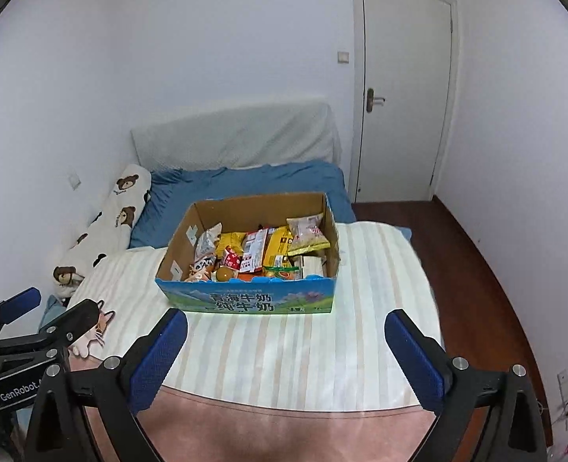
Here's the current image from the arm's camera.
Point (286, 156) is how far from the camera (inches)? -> 69.2 in
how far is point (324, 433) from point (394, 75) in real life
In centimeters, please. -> 201.6 cm
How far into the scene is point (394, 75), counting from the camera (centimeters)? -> 141.3 cm
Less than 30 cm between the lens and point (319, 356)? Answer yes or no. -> no
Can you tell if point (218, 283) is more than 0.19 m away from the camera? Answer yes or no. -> yes
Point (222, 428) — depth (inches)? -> 11.8 in
